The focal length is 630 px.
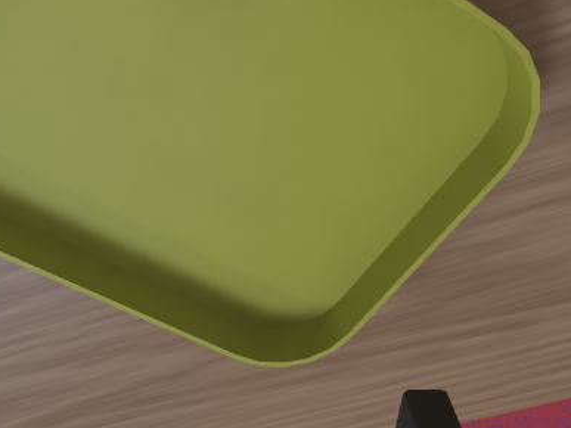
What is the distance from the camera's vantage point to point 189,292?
268 millimetres

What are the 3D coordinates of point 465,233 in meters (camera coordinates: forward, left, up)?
(0.266, -0.073, -0.008)

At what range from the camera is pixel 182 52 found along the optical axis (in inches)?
8.38

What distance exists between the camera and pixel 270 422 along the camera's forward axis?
0.320 m

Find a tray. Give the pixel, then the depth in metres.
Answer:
(199,126), 0.228 metres

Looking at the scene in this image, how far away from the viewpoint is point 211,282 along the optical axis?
0.873ft

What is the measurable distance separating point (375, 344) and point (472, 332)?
0.044m

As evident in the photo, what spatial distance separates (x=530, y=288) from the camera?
0.284 meters

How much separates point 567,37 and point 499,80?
0.083 ft

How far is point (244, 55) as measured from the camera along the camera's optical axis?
21.5cm

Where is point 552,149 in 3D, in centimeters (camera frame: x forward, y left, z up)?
(24.8, -9.9, 2.4)

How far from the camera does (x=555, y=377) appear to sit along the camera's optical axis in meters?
0.314

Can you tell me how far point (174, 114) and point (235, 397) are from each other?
0.500 ft

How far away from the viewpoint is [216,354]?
0.293 m
